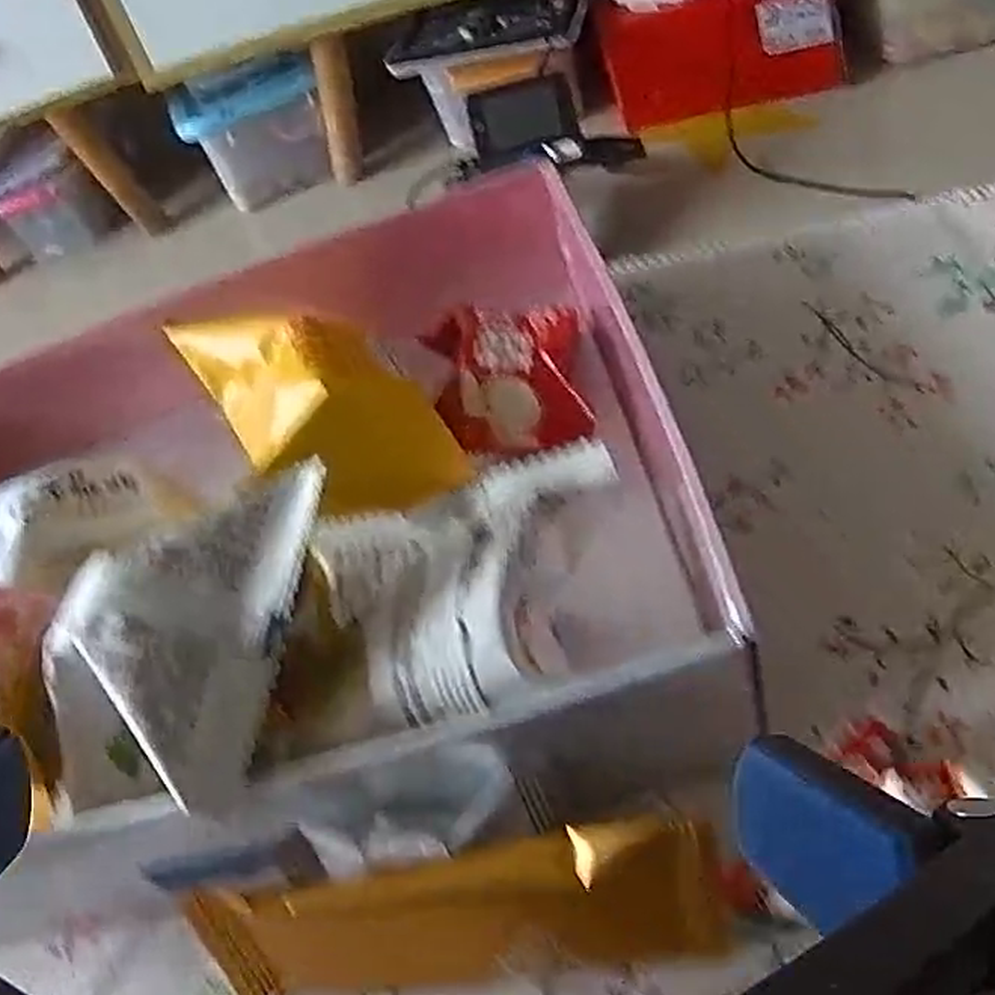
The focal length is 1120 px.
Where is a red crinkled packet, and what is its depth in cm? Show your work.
Pixel: (514, 398)
Edge pixels: (445, 387), (572, 369)
Size in pixels = √((572 - 445)² + (387 - 369)²) = 128 px
True size ≈ 3.4 cm
Depth = focal length × true size / size in pixels = 1120 × 3.4 / 128 = 29.8 cm
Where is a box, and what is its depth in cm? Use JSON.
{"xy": [740, 45], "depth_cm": 95.1}
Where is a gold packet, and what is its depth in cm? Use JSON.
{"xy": [581, 896], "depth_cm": 19.6}
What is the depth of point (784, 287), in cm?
33.7
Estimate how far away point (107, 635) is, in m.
0.22
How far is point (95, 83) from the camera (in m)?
1.02
